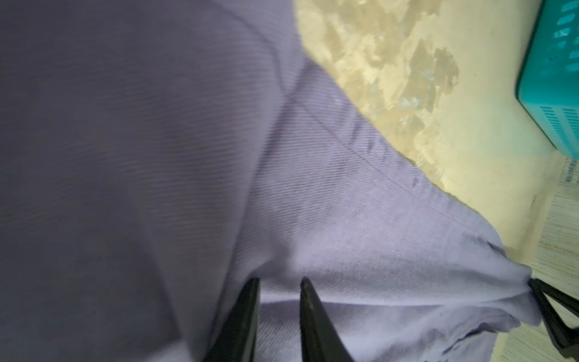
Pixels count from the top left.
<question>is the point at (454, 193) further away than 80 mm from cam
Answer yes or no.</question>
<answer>yes</answer>
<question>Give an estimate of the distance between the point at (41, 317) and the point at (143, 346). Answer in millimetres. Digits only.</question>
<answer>34</answer>
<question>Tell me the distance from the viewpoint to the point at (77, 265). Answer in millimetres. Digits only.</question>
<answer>66</answer>
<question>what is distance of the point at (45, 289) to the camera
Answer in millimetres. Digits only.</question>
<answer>64</answer>
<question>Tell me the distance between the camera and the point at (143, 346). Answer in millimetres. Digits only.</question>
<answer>80</answer>
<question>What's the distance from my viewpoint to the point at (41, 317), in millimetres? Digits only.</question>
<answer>65</answer>
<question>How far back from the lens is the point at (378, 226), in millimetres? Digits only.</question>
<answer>132</answer>
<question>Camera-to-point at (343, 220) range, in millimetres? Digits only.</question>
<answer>115</answer>
